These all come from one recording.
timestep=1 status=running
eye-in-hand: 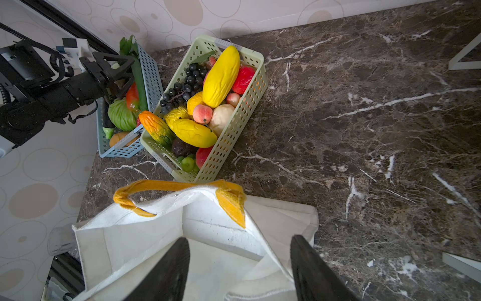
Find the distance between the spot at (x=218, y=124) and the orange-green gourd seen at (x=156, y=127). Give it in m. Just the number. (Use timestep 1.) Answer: 0.156
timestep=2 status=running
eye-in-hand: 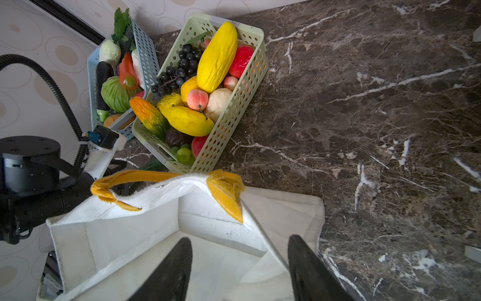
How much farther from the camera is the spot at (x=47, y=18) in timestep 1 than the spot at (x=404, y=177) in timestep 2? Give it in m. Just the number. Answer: 0.277
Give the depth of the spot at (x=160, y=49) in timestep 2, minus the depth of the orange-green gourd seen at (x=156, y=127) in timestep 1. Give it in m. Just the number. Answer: 0.145
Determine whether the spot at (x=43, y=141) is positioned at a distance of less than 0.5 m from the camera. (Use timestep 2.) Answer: yes
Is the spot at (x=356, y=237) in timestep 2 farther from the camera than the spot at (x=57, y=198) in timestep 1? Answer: no
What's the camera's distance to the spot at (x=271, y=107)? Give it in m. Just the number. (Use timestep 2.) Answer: 0.355
